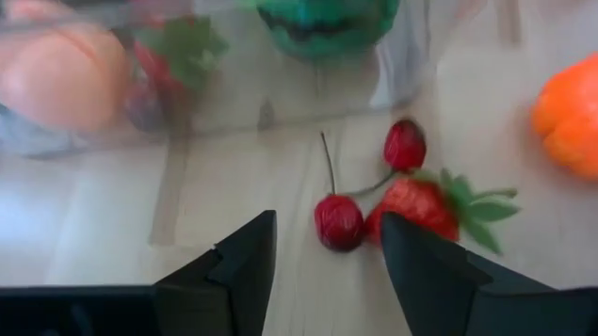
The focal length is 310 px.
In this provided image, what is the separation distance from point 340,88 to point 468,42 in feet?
0.234

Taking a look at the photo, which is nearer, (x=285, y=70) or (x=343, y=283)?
(x=343, y=283)

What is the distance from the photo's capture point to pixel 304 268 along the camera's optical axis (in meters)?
0.129

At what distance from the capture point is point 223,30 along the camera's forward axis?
17.3 centimetres

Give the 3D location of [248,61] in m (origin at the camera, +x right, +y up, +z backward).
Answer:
(-0.027, 0.057, -0.165)

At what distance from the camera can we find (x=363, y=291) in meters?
0.124

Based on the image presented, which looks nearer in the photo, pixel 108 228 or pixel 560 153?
pixel 560 153

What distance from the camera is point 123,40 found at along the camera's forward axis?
13.4 cm

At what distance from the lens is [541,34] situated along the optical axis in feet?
0.505

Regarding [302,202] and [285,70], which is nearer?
[302,202]

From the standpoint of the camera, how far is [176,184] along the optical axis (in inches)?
5.77

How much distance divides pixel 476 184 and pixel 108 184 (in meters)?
0.173

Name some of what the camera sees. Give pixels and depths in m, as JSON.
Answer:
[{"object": "orange fruit", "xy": [573, 125], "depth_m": 0.114}, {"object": "strawberry", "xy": [422, 205], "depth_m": 0.108}]

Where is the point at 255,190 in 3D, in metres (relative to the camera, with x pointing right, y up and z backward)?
(-0.020, -0.010, -0.142)

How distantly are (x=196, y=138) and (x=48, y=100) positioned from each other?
0.196 feet

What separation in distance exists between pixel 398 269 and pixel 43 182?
172 mm

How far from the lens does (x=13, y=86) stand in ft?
0.393

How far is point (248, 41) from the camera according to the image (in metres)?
0.169
